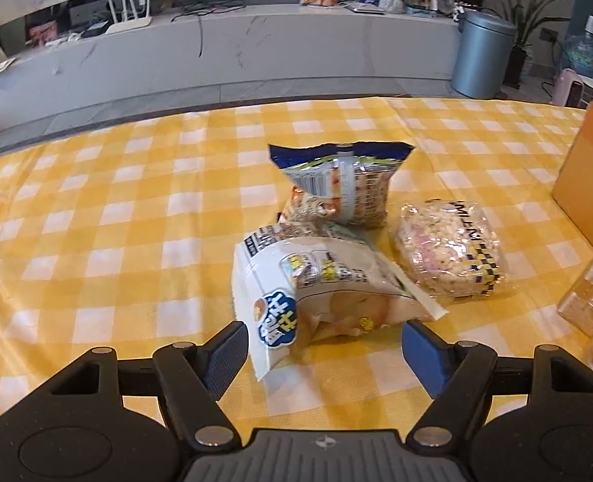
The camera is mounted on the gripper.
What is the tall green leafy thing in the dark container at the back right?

It is a potted plant.

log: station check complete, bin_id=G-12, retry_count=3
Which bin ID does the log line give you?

The bin ID in the log line is G-12.

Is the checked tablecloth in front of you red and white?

No, it's yellow and white.

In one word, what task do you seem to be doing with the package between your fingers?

Grasping

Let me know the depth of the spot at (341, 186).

It's roughly 21.4 cm from the lens.

